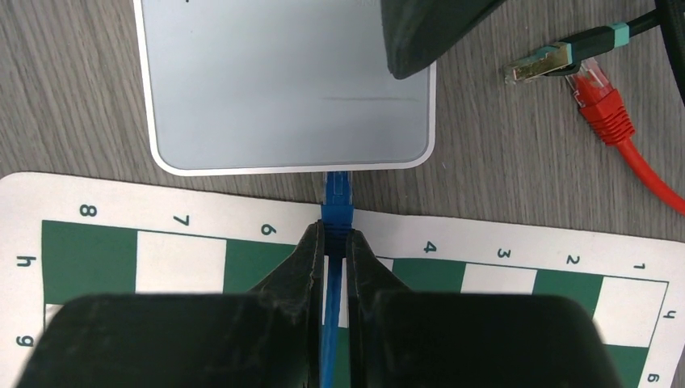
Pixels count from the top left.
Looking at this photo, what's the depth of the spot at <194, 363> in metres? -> Close to 0.030 m.
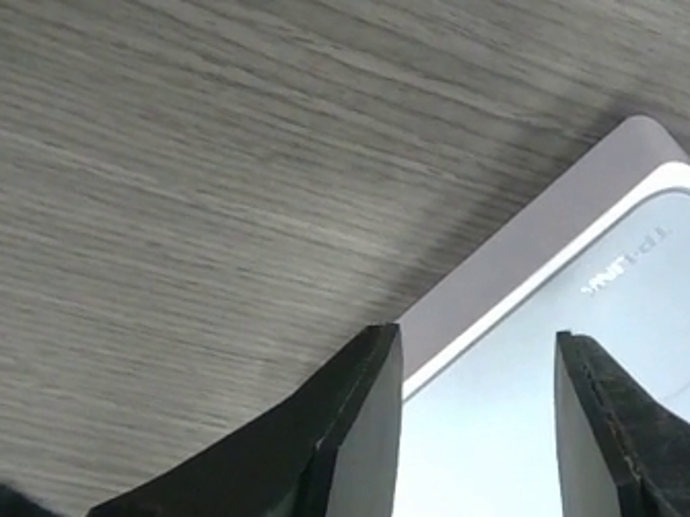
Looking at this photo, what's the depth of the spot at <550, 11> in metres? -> Close to 0.155 m.
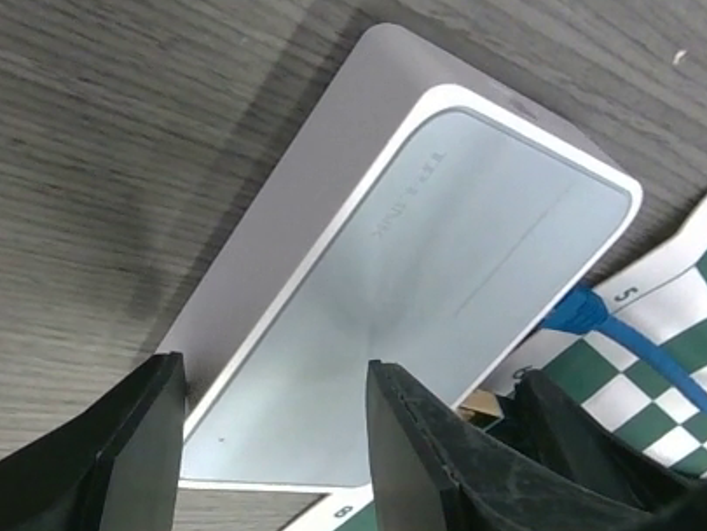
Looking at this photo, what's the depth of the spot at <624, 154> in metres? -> Close to 0.184 m.
